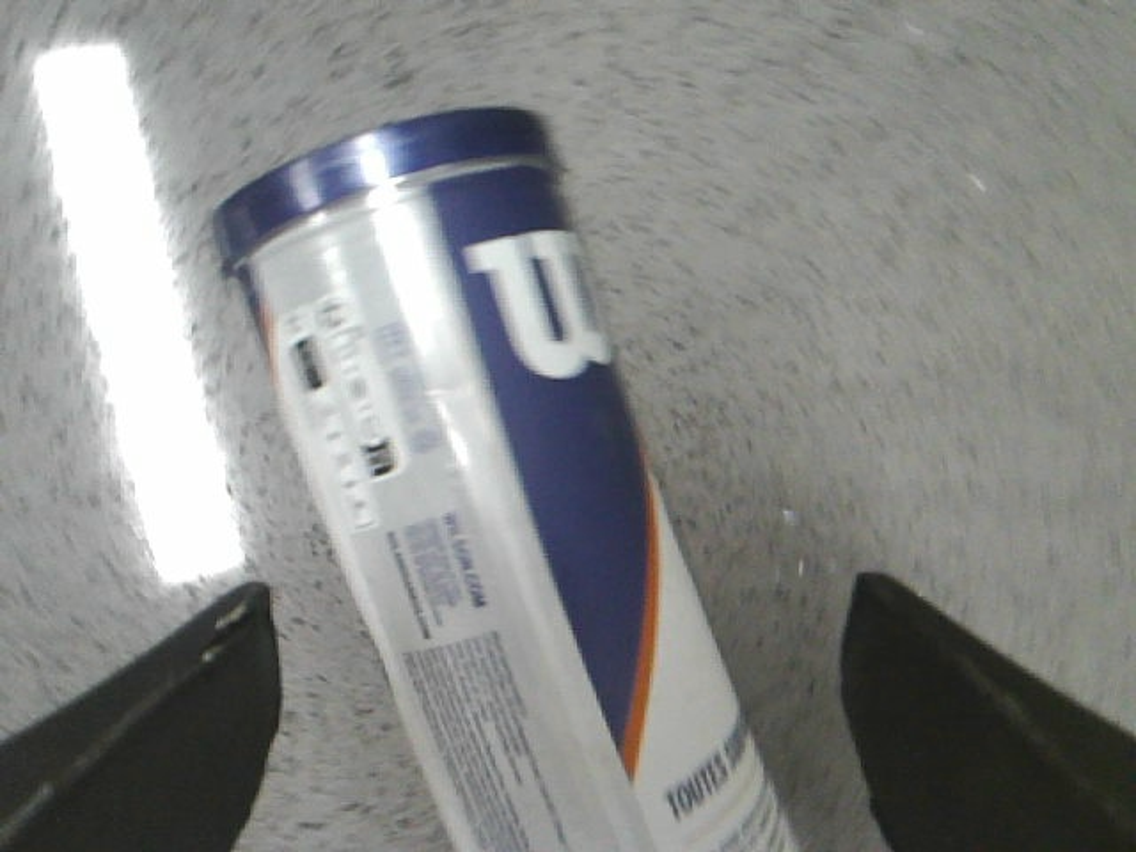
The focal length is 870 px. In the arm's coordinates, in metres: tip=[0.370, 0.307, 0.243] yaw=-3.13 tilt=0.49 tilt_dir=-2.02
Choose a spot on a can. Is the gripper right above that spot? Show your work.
Can: pixel (409, 261)
Where the gripper would land: (519, 593)
Error right in the picture ≈ -0.020 m
Error up in the picture ≈ 0.063 m
Picture right, in the arm's axes = (cos(yaw), sin(yaw)) = (cos(-3.13), sin(-3.13)) = (-1.000, -0.012)
Picture up, in the arm's axes = (-sin(yaw), cos(yaw)) = (0.012, -1.000)
Move = error right × picture right + error up × picture up = -0.020 × (-1.000, -0.012) + 0.063 × (0.012, -1.000) = (0.021, -0.063) m
New position = tip + move = (0.370, 0.307) + (0.021, -0.063) = (0.391, 0.244) m
Distance to move = √(0.021² + (-0.063)²) = 0.066 m
Lined up (within 0.02 m)? 0.066 ≥ 0.02, so no
